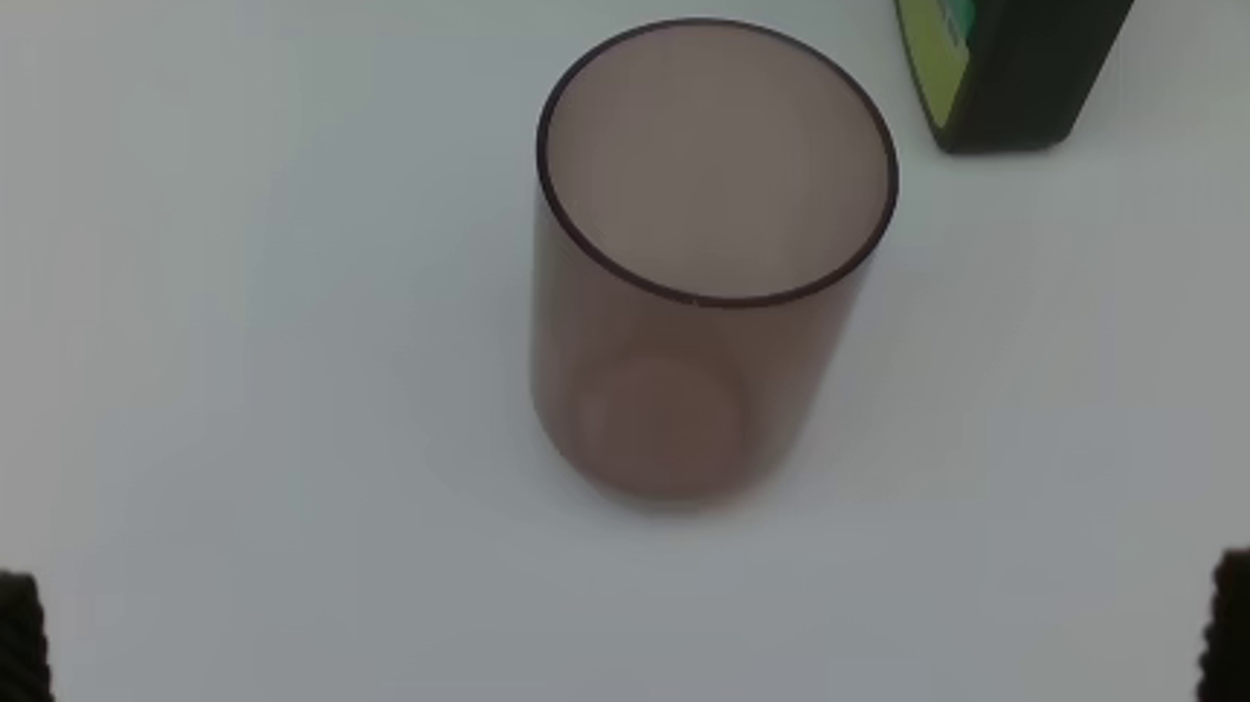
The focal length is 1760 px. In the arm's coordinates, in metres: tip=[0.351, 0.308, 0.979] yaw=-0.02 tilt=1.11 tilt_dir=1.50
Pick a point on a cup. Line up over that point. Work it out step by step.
Cup: pixel (712, 250)
Spot straight below the gripper: below the picture
Error right in the picture ~ 0.049 m
Error up in the picture ~ 0.192 m
Picture right, in the arm's axes = (cos(yaw), sin(yaw)) = (cos(-0.02), sin(-0.02)) = (1.000, -0.020)
Picture up, in the arm's axes = (-sin(yaw), cos(yaw)) = (0.020, 1.000)
Move = error right * picture right + error up * picture up = 0.049 * (1.000, -0.020) + 0.192 * (0.020, 1.000) = (0.053, 0.191) m
Target = tip + move = (0.351, 0.308) + (0.053, 0.191) = (0.404, 0.499) m
Length of the move = sqrt(0.053**2 + 0.191**2) = 0.198 m
Lined up before moving (within 0.02 m)? 0.198 >= 0.02, so no
